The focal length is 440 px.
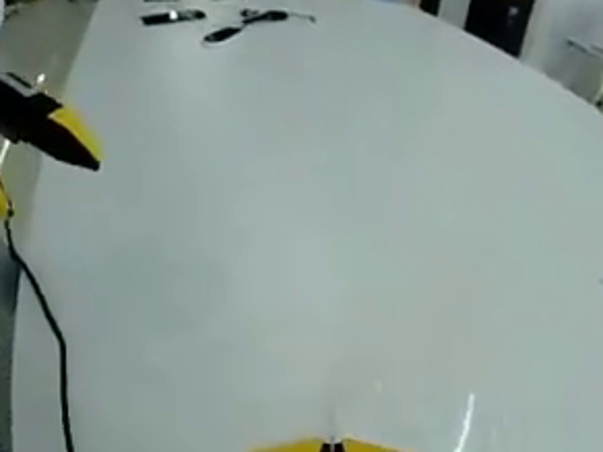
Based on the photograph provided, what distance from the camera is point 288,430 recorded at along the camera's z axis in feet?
0.86

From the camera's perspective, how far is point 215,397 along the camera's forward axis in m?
0.27

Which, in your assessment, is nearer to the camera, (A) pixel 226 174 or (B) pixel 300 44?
(A) pixel 226 174

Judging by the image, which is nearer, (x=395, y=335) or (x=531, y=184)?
(x=395, y=335)

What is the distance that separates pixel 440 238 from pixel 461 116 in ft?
1.15

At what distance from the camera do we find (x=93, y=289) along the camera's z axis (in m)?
0.33

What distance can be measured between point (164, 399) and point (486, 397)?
233 millimetres

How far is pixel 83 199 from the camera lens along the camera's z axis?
417 mm

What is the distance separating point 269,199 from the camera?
449 millimetres

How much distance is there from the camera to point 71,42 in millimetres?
3396

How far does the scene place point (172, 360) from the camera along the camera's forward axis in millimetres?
292

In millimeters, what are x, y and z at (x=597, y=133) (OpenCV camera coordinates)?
(637, -206, 770)

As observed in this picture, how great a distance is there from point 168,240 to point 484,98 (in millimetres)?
686

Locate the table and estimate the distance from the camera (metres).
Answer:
(343, 236), 0.417 metres

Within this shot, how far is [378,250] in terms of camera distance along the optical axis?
0.41 metres

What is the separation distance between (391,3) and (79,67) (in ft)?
4.09

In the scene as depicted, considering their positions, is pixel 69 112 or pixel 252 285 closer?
pixel 69 112

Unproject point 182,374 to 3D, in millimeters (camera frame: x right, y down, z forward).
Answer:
(-84, 103, 284)

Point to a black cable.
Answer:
[62,384]
